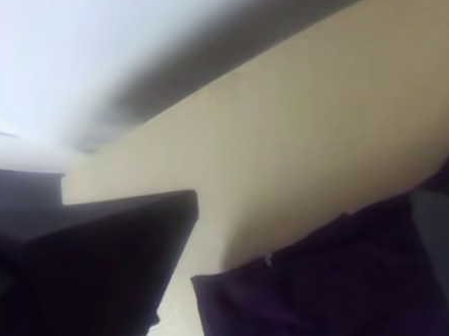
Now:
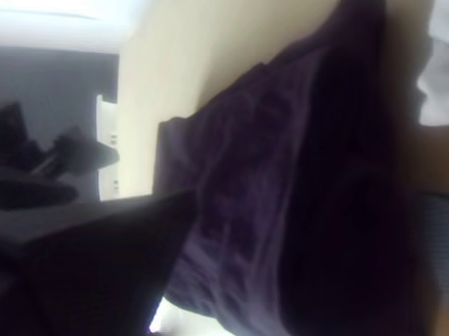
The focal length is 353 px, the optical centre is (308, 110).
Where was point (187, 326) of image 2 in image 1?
out of view
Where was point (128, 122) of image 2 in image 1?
hidden
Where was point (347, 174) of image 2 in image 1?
out of view
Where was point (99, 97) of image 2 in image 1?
hidden
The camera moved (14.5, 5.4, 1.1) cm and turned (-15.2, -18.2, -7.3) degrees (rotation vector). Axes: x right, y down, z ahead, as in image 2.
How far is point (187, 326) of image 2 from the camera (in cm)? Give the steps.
Match in image 1: out of view, so can't triangulate
Estimated depth ≈ 43.8 cm
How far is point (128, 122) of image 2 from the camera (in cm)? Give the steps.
Match in image 1: hidden, so can't triangulate
Estimated depth ≈ 68.1 cm
